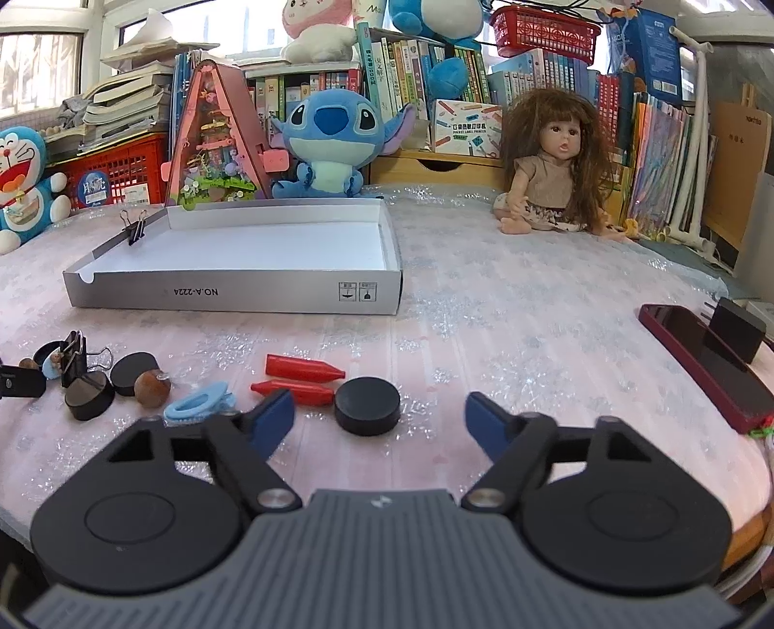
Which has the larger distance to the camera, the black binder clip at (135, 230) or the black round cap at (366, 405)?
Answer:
The black binder clip.
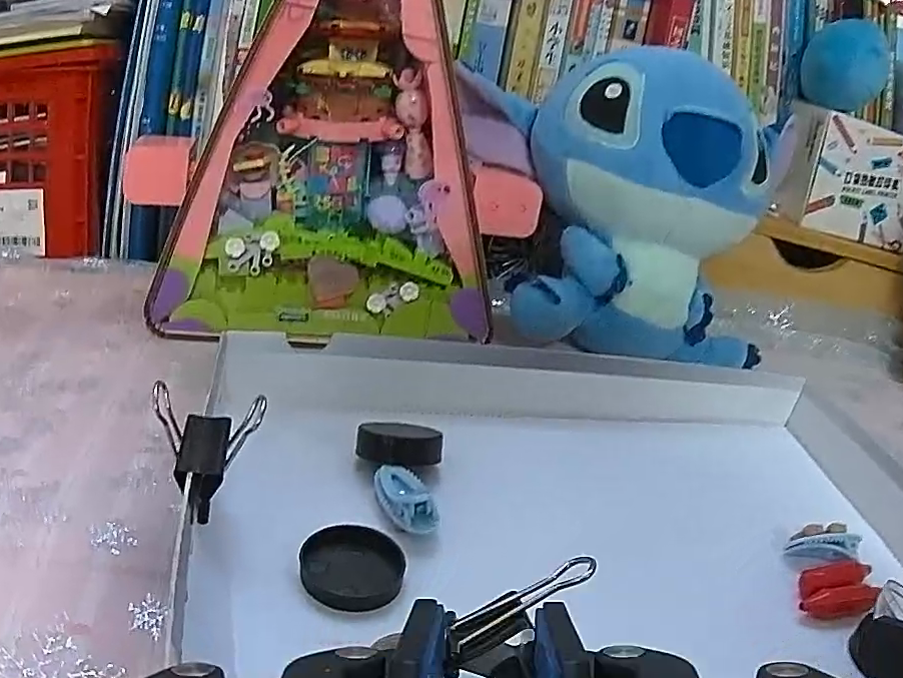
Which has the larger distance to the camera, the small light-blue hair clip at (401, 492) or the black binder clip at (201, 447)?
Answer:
The small light-blue hair clip.
